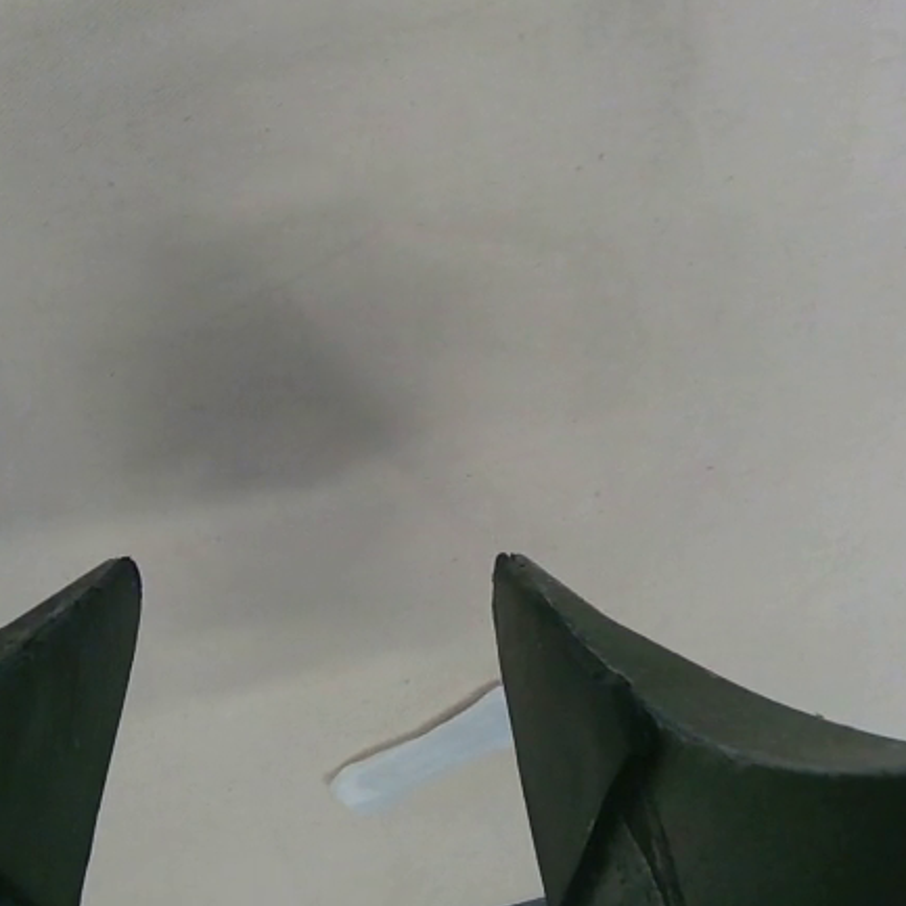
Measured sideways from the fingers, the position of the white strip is 0.4 inches to the right.
